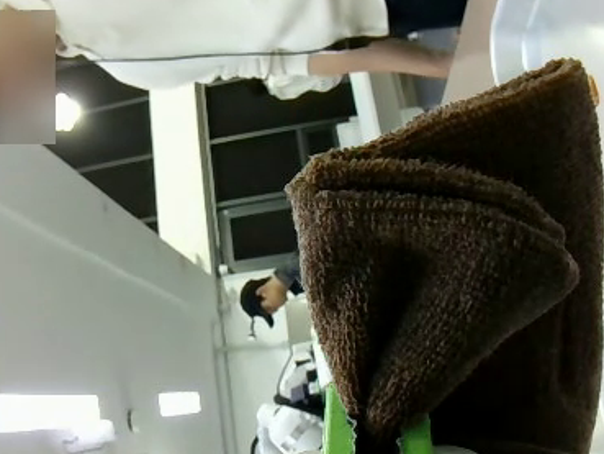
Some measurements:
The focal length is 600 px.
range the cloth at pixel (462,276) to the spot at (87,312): 348.9 cm
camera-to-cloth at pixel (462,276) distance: 11.2 cm
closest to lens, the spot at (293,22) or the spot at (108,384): The spot at (293,22)
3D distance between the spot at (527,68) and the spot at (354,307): 42.5 cm
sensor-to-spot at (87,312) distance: 331.9 cm
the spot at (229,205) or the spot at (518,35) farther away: The spot at (229,205)
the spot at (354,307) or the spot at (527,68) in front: The spot at (354,307)
